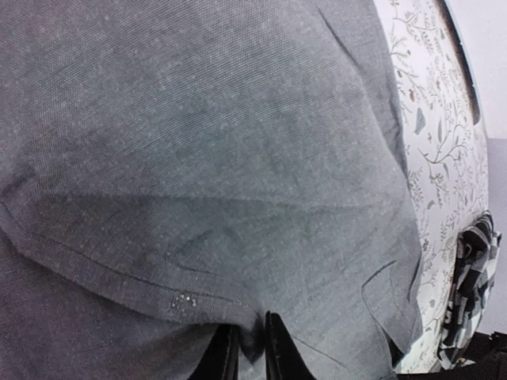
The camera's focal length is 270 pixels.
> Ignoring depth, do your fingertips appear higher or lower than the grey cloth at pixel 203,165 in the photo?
The fingertips are lower in the photo.
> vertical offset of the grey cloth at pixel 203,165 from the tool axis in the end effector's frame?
59 millimetres up in the tool frame.
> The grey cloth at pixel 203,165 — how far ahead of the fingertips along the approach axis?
Around 11 millimetres forward.
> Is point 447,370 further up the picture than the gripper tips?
No.
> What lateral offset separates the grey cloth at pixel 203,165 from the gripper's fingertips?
14 millimetres to the left.
